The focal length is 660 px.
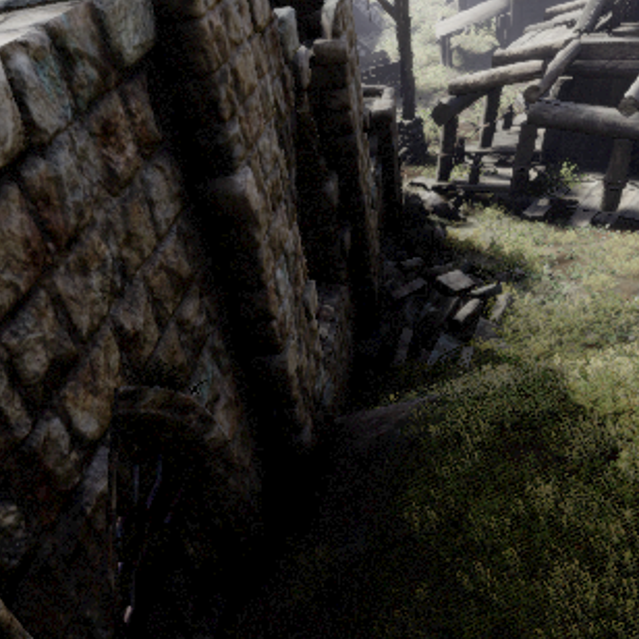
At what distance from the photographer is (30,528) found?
293 centimetres

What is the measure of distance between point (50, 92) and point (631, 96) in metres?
14.3

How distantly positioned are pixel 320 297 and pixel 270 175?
452 centimetres

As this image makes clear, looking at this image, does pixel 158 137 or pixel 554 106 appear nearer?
pixel 158 137

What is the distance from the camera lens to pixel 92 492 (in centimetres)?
343

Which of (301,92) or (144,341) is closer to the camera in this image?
(144,341)

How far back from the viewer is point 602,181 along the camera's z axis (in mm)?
16003

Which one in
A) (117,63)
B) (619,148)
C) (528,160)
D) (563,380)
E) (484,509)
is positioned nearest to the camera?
(117,63)

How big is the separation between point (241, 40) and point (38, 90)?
2.26 metres

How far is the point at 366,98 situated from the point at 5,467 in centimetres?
1411

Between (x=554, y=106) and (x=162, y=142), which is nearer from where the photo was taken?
(x=162, y=142)

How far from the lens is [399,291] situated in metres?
12.5

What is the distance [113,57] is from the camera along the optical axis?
153 inches

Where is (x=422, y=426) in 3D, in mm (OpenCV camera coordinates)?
(960, 1022, 6181)

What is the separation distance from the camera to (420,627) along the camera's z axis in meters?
4.31

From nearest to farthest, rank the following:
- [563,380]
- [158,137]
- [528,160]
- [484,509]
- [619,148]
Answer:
[158,137] < [484,509] < [563,380] < [619,148] < [528,160]

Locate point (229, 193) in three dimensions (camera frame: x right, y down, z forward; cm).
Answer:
(-66, -90, 494)

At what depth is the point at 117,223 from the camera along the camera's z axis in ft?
12.6

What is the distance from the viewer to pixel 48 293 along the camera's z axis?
125 inches

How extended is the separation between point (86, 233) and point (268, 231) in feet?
7.27

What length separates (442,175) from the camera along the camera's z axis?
61.6 feet

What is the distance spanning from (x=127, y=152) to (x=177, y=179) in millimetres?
672

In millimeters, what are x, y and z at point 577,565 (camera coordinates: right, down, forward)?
(1656, 1589, 4166)
